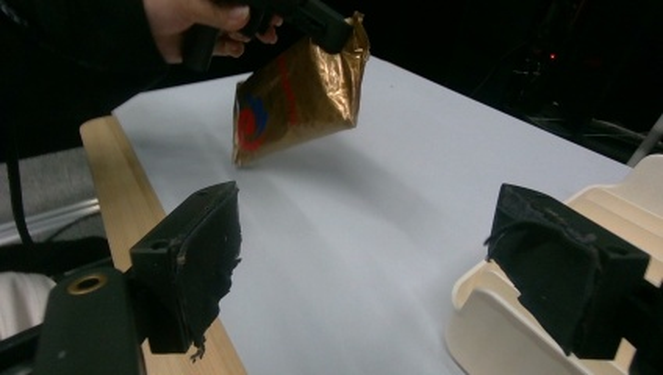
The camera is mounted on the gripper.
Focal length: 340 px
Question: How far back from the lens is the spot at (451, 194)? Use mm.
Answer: Approx. 370 mm

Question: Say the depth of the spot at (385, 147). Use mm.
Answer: Approx. 442 mm

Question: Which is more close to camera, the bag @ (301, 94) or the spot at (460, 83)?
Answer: The bag @ (301, 94)

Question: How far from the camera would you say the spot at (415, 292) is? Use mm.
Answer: Approx. 270 mm

